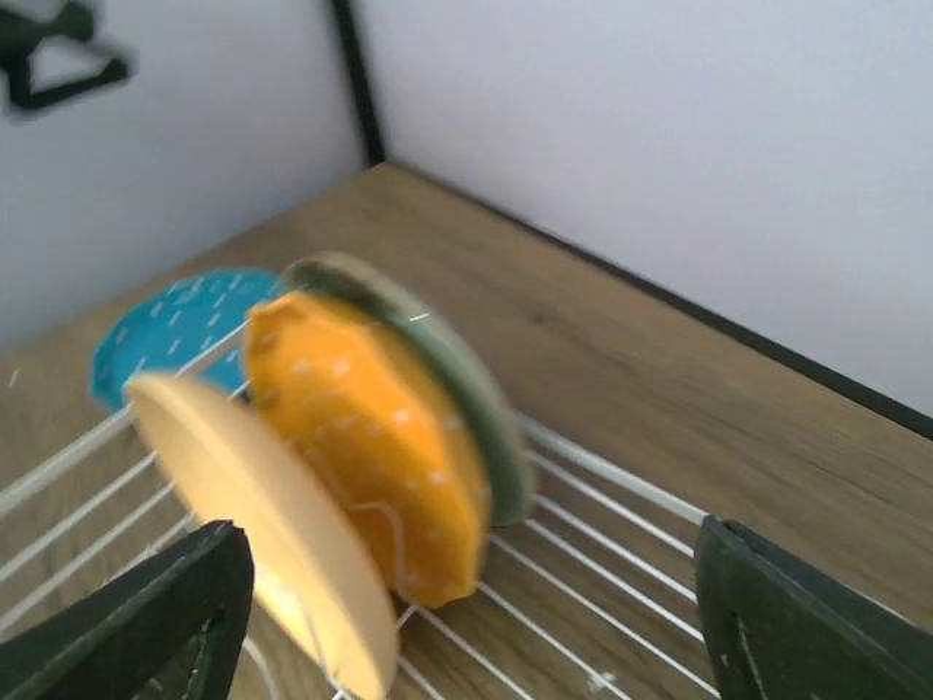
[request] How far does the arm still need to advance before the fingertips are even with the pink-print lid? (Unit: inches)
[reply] not in view
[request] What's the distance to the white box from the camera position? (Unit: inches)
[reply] can't see any white box
